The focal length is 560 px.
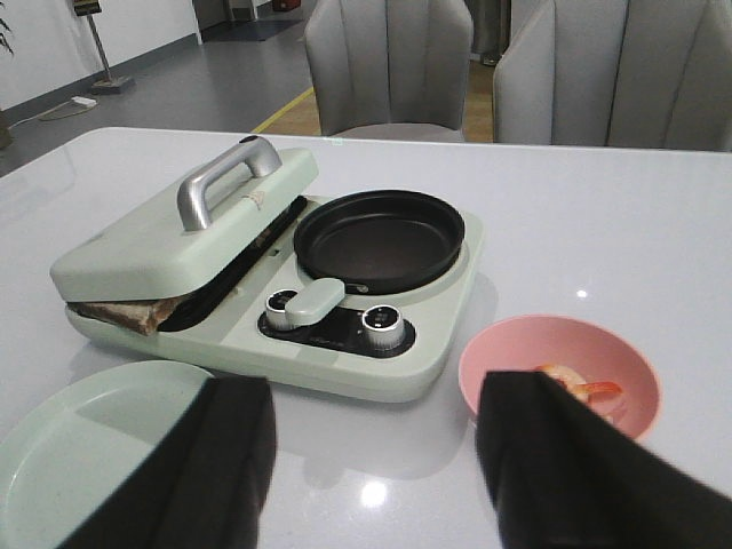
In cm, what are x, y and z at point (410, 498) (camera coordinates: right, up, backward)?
(3.2, -16.3, -39.1)

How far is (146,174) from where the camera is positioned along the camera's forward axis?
0.905 m

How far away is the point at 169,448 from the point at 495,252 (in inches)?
22.57

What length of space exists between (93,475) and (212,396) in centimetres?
39.5

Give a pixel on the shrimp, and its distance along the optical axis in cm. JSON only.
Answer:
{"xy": [585, 388], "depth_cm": 41.5}

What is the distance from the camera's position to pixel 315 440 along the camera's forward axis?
0.437 meters

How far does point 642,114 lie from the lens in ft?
3.887

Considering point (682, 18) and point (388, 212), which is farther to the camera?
point (682, 18)

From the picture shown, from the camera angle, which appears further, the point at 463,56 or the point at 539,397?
the point at 463,56

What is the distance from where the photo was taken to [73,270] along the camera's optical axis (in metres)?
0.479

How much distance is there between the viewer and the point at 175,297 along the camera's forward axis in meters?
0.480

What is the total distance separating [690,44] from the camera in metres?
1.095

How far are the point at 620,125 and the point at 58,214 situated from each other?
109.4 cm

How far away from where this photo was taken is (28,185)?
35.73 inches

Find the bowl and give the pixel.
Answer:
[504, 366]

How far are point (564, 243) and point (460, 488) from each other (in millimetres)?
338

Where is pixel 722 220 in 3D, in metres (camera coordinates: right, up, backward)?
(0.409, 0.047, -0.647)

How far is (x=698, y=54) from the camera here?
3.548ft

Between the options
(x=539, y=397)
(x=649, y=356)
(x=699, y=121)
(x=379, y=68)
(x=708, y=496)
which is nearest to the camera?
(x=708, y=496)
